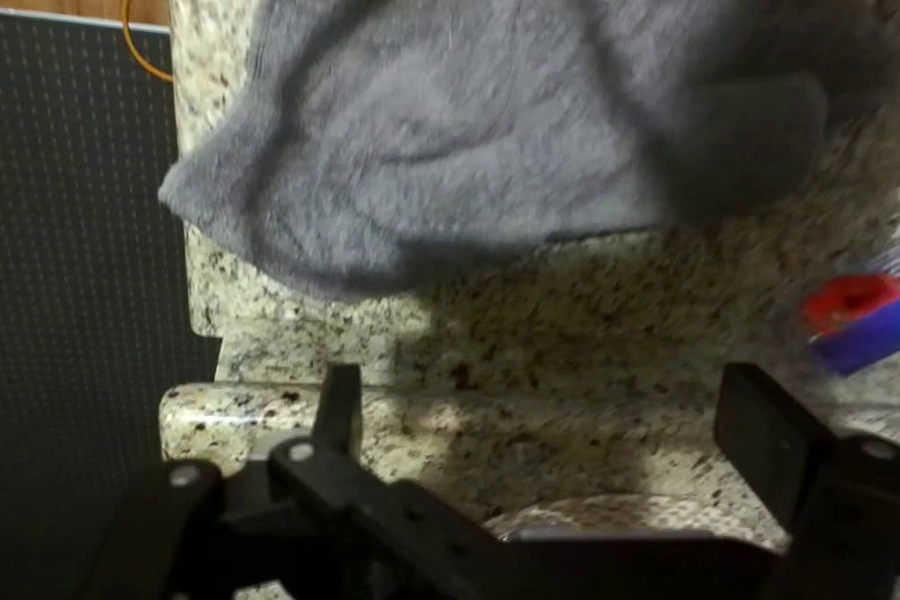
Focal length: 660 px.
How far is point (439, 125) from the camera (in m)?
0.419
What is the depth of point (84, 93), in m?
1.220
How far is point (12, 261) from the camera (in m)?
1.396
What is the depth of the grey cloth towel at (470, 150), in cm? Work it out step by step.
Physical size ~ 41.7 cm
Edges: (195, 150), (816, 150)
Apparent size = 816 - 195 = 621 px
Depth = focal length * physical size / apparent size = 660 * 41.7 / 621 = 44.3 cm
